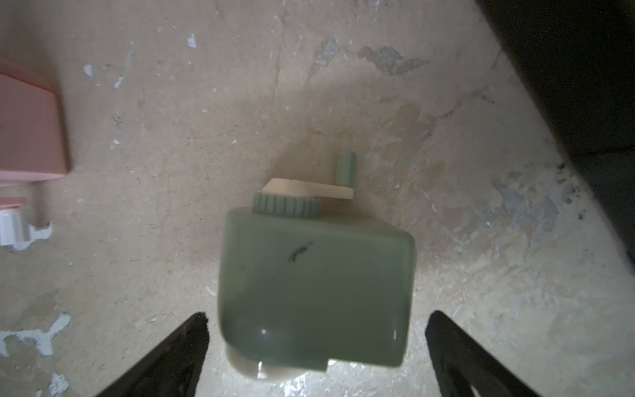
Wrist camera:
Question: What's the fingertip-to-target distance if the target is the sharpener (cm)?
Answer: 2.5

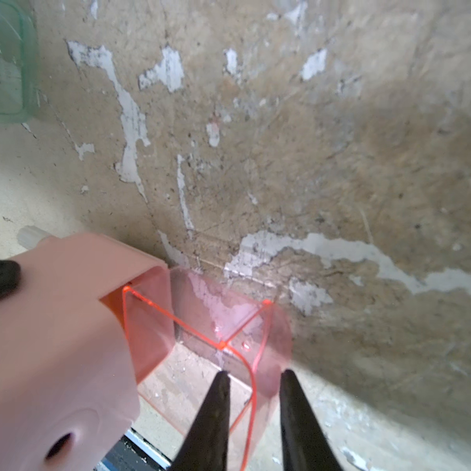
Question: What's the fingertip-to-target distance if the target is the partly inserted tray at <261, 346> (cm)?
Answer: 1.9

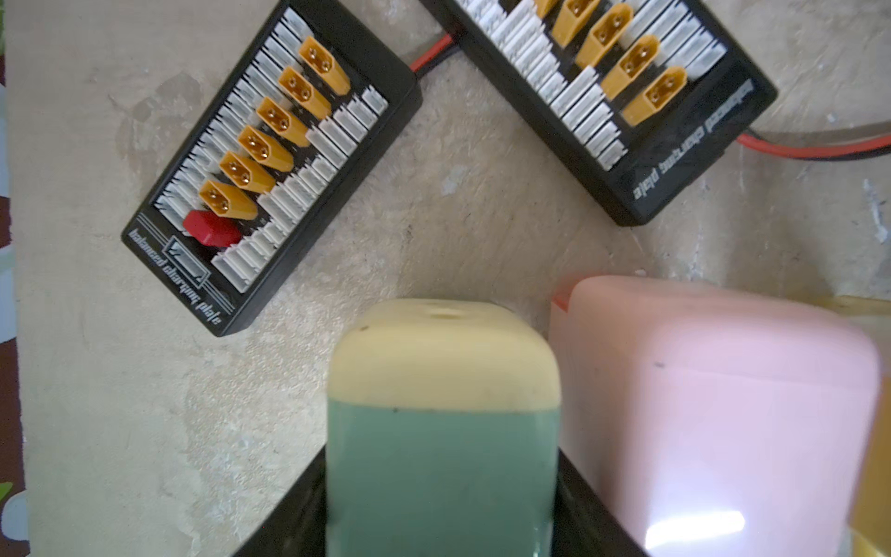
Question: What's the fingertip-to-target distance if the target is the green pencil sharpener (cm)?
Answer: 3.9

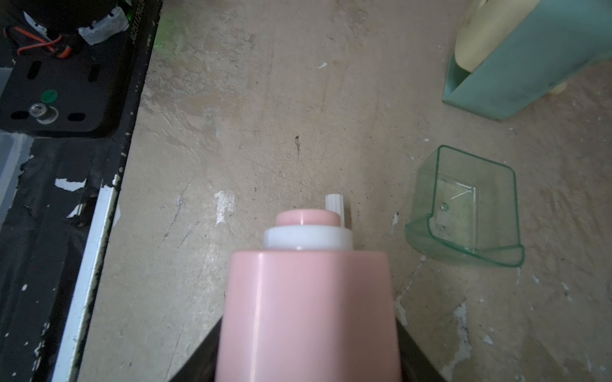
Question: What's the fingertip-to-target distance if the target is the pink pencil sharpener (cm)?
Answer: 4.4

